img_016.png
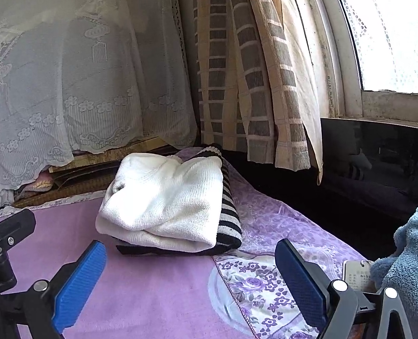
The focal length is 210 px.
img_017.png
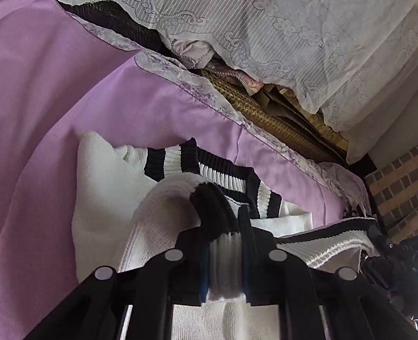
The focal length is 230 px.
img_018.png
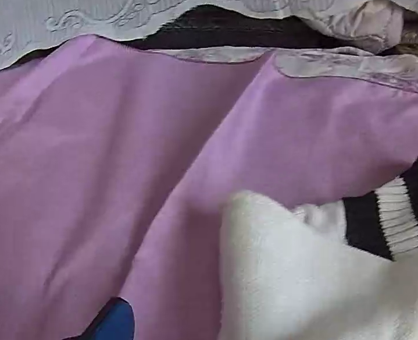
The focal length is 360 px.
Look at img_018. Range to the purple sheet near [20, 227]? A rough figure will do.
223 mm
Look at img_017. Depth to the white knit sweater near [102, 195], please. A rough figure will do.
175 mm
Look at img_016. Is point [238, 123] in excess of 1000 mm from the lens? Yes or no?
No
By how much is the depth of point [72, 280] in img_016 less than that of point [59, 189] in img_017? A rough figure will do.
101 mm
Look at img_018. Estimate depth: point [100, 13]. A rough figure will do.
422 mm
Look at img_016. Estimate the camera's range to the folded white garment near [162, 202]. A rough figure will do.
269 mm
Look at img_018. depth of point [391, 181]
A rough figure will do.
214 mm
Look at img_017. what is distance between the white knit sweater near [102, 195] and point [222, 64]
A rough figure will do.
417 mm
